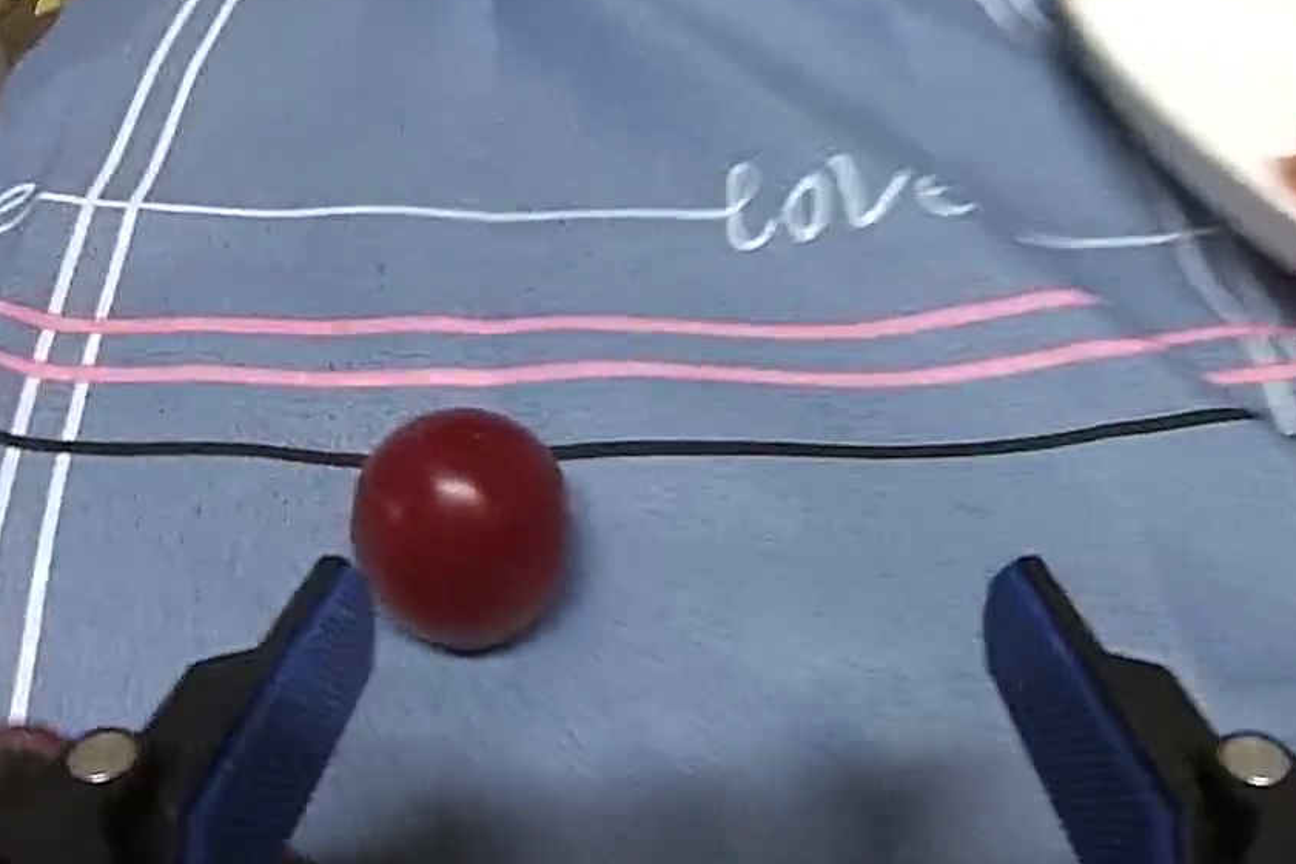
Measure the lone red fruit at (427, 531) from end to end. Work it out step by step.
True size ≈ 3.7 cm
Edge pixels: (350, 531), (570, 531)
Size in the image = 570 - 350 = 220 px
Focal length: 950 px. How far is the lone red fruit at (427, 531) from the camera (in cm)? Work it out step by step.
Distance = focal length * true size / size in the image = 950 * 3.7 / 220 = 16.0 cm
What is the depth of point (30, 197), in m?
0.216
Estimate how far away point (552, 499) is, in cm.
15.7
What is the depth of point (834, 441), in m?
0.195
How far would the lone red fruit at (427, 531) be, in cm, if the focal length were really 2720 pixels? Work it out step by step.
Distance = focal length * true size / size in the image = 2720 * 3.7 / 220 = 45.7 cm
